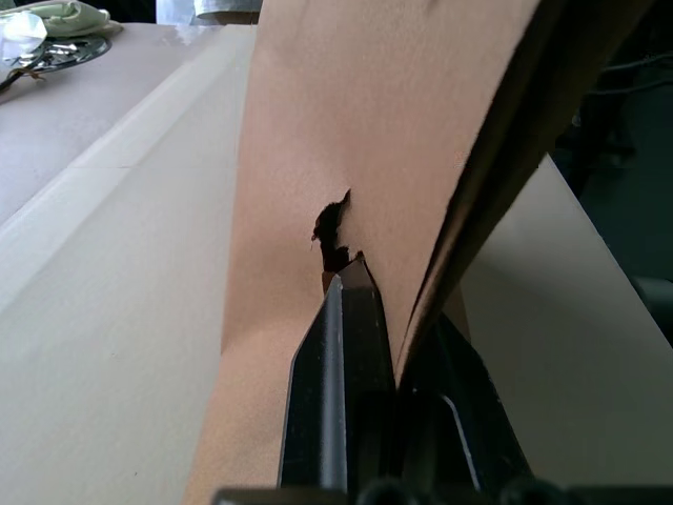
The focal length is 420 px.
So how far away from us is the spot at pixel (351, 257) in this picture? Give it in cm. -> The spot at pixel (351, 257) sits about 9.5cm away.
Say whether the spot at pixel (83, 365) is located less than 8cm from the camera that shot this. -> No
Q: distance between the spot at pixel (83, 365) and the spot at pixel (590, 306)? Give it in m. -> Looks like 0.238m.
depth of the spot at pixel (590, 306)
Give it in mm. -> 203mm from the camera.
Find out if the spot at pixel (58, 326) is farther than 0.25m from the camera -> No
